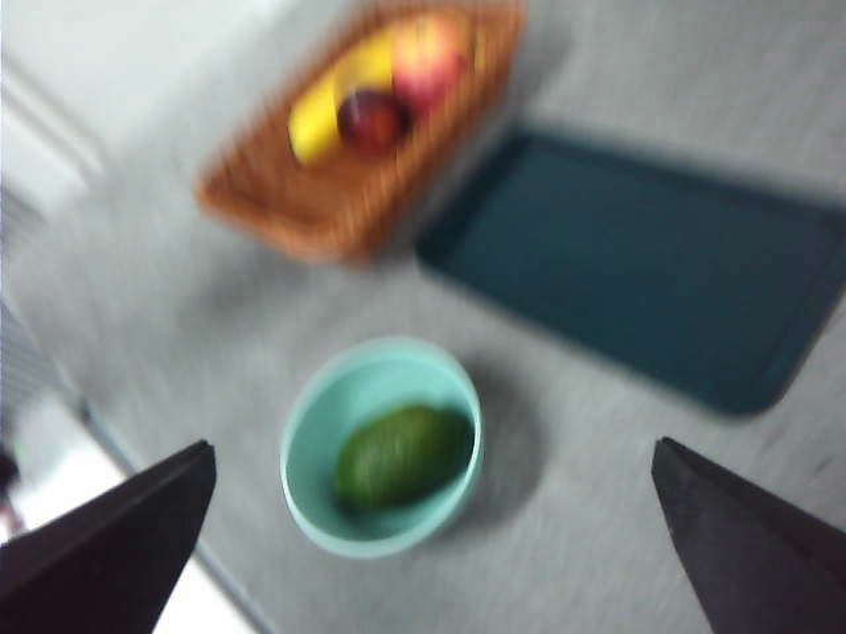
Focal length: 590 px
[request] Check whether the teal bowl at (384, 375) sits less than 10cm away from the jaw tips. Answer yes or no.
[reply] No
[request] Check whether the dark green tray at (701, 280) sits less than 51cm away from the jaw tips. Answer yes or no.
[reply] Yes
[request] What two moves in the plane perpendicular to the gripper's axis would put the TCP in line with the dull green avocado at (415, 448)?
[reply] 1.1cm to the left and 12.0cm down
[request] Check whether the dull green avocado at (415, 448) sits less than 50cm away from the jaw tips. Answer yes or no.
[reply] Yes
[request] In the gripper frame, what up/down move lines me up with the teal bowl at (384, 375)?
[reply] 9.7cm down
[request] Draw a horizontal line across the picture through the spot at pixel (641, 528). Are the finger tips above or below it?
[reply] Above
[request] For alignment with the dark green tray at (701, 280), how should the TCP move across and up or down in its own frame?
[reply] 16.8cm to the right and 4.4cm down
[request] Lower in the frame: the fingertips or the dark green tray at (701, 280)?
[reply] The fingertips
